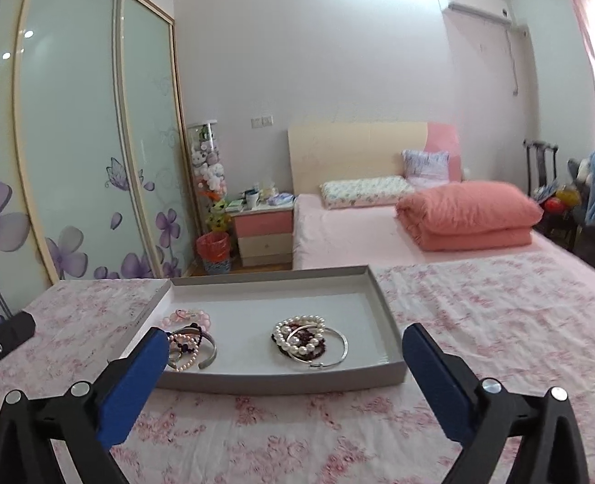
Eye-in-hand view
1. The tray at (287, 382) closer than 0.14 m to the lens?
No
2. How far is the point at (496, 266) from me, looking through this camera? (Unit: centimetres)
42.1 cm
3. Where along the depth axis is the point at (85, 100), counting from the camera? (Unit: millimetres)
966 mm
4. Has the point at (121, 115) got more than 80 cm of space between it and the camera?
Yes
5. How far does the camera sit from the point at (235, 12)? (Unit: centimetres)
176.3 cm
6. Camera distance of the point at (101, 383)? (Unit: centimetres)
6.2 cm
